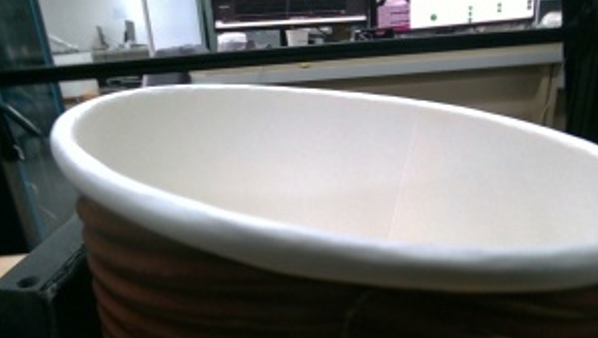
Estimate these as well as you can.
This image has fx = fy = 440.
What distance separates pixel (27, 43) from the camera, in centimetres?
The depth is 159.5 centimetres.

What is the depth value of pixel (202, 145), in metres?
I'd estimate 0.127 metres.

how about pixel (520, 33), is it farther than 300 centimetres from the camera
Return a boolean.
False

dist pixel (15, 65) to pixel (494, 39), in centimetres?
Somewhere around 149.0 centimetres.

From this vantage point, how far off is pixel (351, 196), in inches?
It's 5.8 inches away.

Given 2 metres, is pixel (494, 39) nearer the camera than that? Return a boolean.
True

